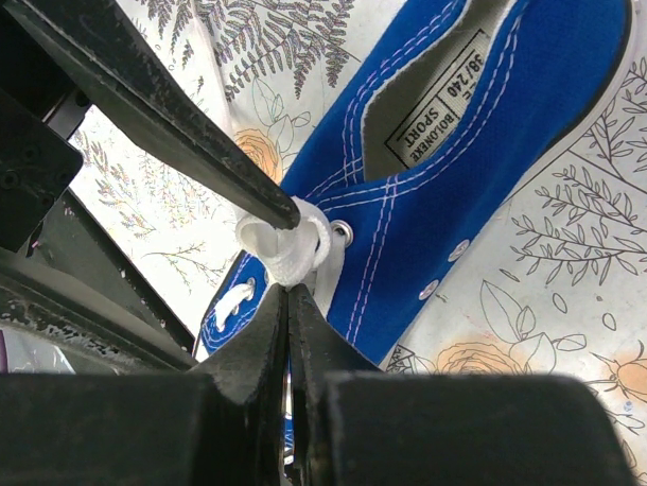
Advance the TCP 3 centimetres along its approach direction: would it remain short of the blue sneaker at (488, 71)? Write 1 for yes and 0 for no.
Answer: 0
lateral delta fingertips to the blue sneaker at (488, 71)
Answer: Right: 4.5 centimetres
